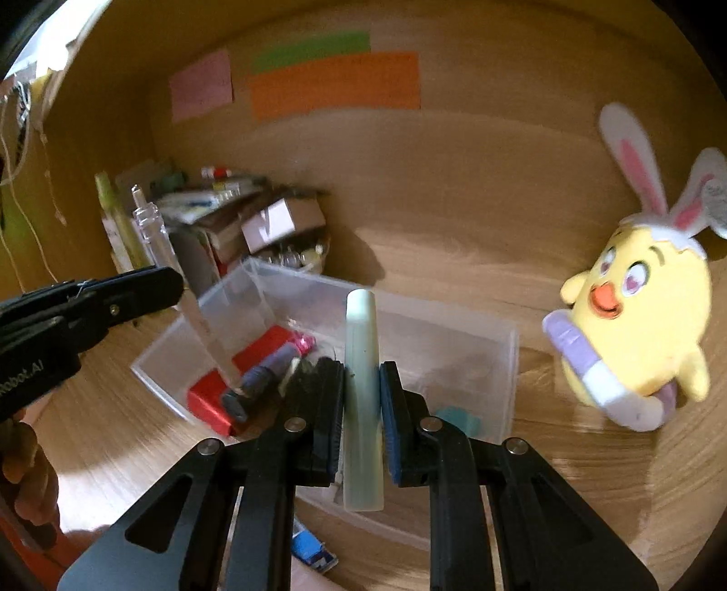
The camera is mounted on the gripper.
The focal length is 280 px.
How far is point [318, 332] from point [249, 267]? Answer in mm.
Answer:
Around 97 mm
I'd like the distance from the camera to point [318, 332]. Answer in mm.
Answer:
Around 288 mm
Compute the depth of point [161, 272] in camera coordinates. Answer in mm.
Answer:
Around 105 mm
Between point [350, 277] and point [540, 216], which is at greater depth?
Answer:
Point [350, 277]
